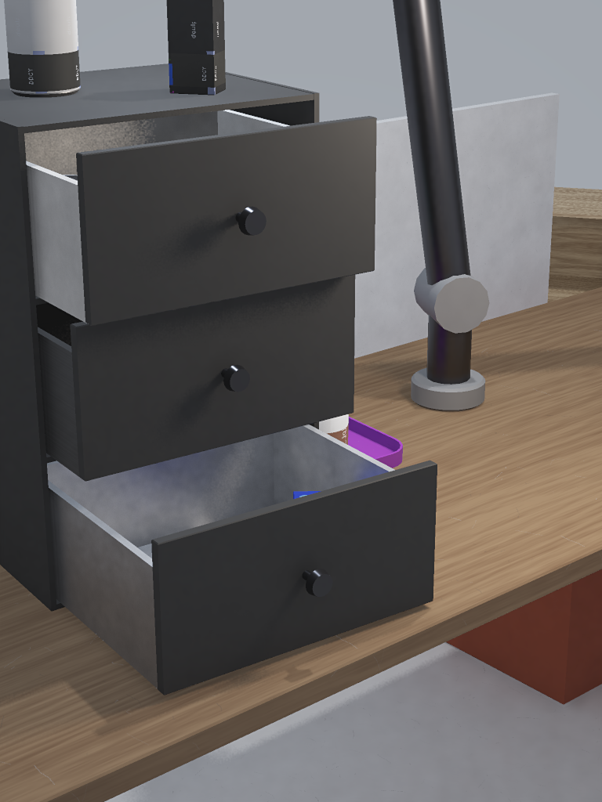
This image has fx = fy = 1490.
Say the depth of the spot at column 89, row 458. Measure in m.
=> 1.46 meters
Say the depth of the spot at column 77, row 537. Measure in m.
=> 1.51 meters
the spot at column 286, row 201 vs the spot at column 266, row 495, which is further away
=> the spot at column 266, row 495
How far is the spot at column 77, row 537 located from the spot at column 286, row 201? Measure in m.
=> 0.40 meters
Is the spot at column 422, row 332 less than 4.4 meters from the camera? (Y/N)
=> Y
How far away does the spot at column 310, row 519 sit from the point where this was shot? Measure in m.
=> 1.45 meters
